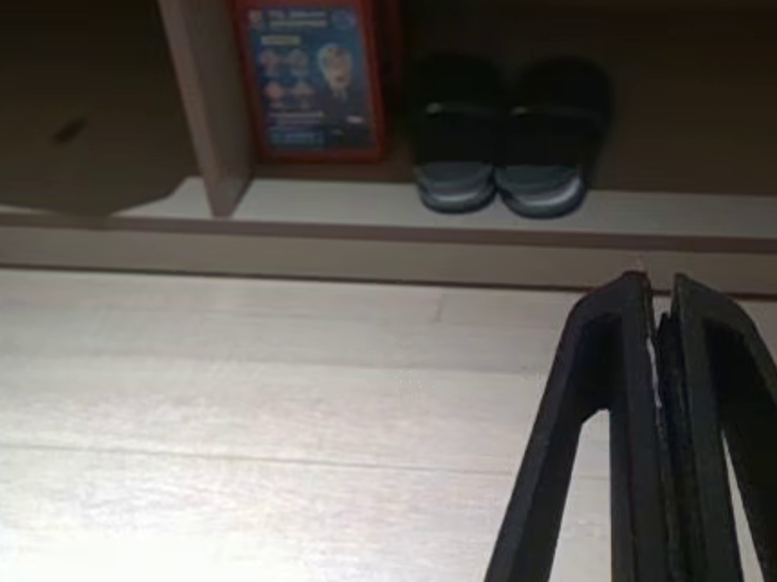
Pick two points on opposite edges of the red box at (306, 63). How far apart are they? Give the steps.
True span ≈ 13.8 cm
Opposite edges: (245, 70), (379, 56)
Apparent span = √((379 - 245)² + (70 - 56)²) = 135 px
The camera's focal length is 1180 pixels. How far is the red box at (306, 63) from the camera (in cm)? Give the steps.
Distance = focal length · true span / apparent span = 1180 · 13.8 / 135 = 120.6 cm
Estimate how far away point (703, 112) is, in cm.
130.0
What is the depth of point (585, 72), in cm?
131.6
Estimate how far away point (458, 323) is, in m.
1.159
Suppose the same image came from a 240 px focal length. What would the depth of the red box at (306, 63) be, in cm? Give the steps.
Distance = focal length · true span / apparent span = 240 · 13.8 / 135 = 24.5 cm
